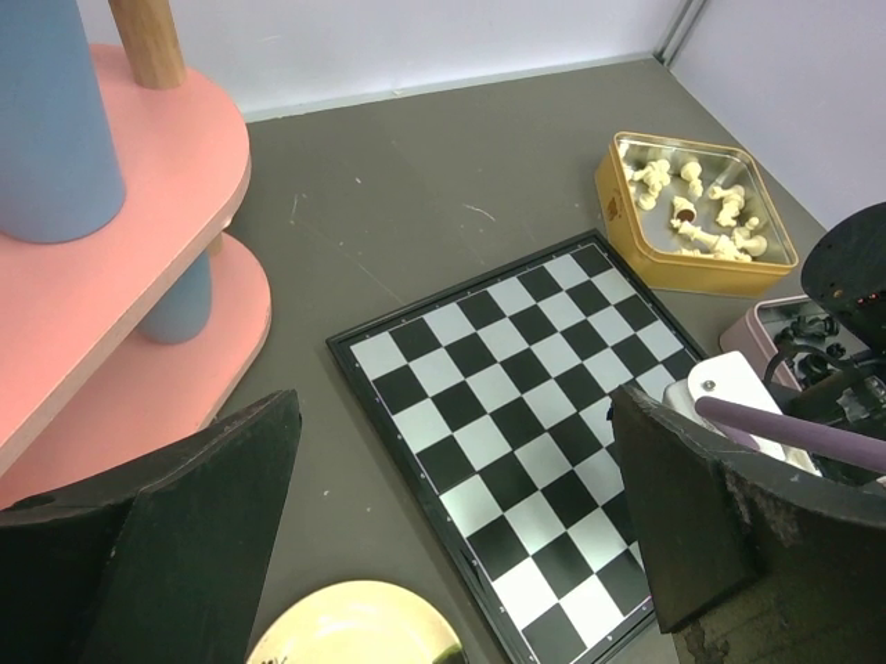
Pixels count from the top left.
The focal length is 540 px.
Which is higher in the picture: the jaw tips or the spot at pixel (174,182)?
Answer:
The spot at pixel (174,182).
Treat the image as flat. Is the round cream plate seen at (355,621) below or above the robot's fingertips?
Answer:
Below.
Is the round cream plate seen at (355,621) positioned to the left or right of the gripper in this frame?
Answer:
Left.
